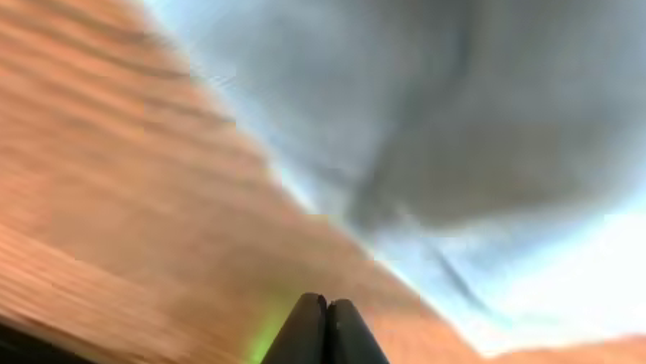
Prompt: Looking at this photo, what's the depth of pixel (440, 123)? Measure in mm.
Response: Around 81 millimetres.

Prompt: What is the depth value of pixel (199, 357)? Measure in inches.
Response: About 6.9 inches.

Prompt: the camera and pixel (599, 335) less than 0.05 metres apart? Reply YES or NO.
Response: NO.

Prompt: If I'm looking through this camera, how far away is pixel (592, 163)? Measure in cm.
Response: 7.9 centimetres, roughly.

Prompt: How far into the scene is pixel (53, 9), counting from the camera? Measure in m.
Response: Roughly 0.085 metres.

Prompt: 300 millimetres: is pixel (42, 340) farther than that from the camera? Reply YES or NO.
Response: NO.

